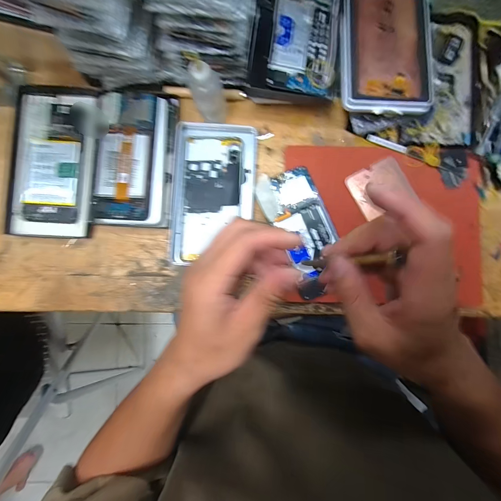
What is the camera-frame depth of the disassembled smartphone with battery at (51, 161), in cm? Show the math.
Edge pixels: (61, 86), (46, 237)
True size across the line of sight ≈ 19.2 cm
Size in the image = √((61 - 46)² + (237 - 86)²) = 152 px
Focal length ≈ 260 px
Depth = focal length × true size / size in the image = 260 × 19.2 / 152 = 32.8 cm
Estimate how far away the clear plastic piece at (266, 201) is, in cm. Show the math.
Edge pixels: (259, 175), (273, 221)
True size across the line of sight ≈ 6.2 cm
Size in the image = √((273 - 259)² + (221 - 175)²) = 48 px
Depth = focal length × true size / size in the image = 260 × 6.2 / 48 = 33.6 cm
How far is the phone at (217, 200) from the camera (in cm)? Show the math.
Edge pixels: (195, 123), (186, 265)
True size across the line of sight ≈ 18.4 cm
Size in the image = √((195 - 186)² + (265 - 123)²) = 142 px
Depth = focal length × true size / size in the image = 260 × 18.4 / 142 = 33.7 cm
